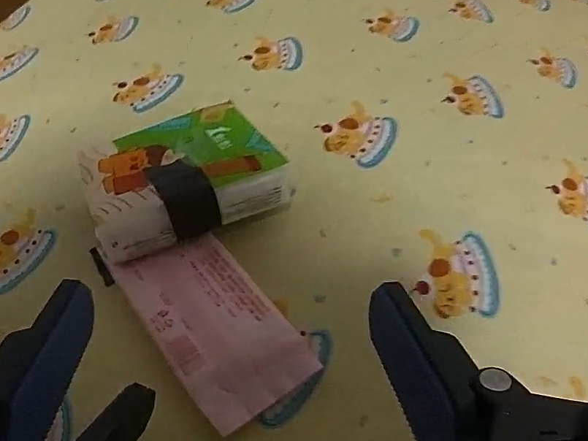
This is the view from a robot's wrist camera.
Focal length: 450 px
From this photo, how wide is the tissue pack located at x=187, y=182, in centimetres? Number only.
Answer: 7.0
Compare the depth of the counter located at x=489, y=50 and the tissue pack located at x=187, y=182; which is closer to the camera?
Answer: tissue pack
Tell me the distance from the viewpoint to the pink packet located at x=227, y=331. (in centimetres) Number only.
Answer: 13.7
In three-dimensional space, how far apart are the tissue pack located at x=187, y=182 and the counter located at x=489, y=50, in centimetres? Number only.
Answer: 22.4
